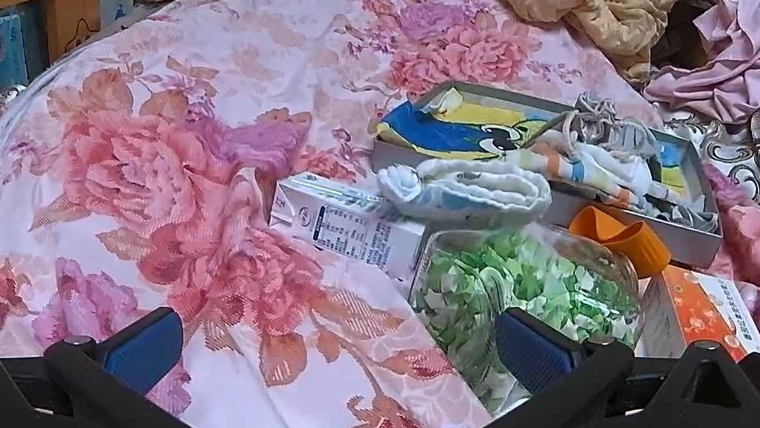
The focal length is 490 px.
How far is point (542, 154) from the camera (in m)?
0.391
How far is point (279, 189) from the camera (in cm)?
35.0
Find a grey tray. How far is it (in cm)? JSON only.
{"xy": [707, 228], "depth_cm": 34.8}
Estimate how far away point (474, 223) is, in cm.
30.8
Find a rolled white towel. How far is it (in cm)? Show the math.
Pixel: (471, 189)
Opposite edges: (385, 198), (550, 191)
Size in pixels = √((550 - 385)² + (198 - 191)²) = 165 px
Actual size ≈ 10.8 cm
Depth = focal length × actual size / size in pixels = 490 × 10.8 / 165 = 32.1 cm
